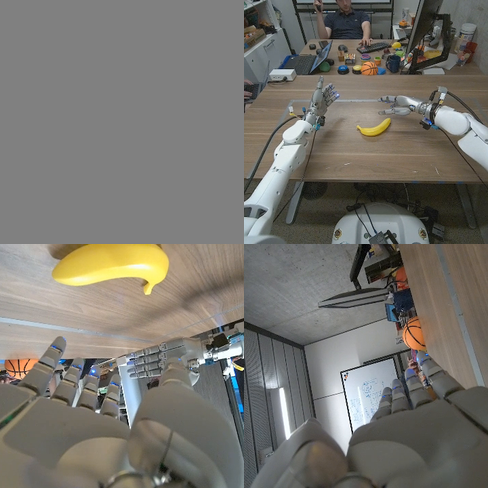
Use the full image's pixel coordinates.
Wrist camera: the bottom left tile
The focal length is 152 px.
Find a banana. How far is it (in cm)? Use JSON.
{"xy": [109, 267], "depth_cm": 17.3}
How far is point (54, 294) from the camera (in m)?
0.24
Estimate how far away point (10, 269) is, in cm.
18.3
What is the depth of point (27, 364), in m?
0.55
